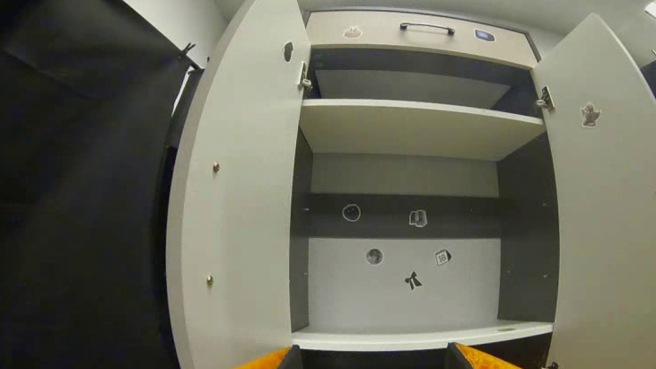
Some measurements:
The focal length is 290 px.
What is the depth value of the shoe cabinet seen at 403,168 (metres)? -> 0.660 metres
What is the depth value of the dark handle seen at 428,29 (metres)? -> 0.464 metres
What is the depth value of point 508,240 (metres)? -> 0.553 metres
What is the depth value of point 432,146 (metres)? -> 0.582 metres
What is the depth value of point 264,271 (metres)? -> 0.309 metres
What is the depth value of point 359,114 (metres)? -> 0.468 metres
